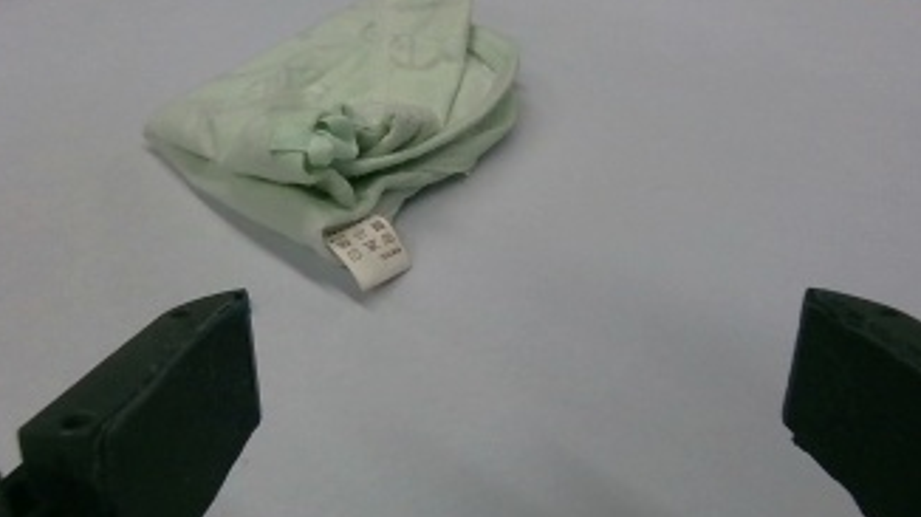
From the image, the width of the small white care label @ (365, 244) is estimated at 17 millimetres.
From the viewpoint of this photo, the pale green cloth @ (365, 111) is 198 millimetres away.
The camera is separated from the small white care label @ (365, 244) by 180 millimetres.
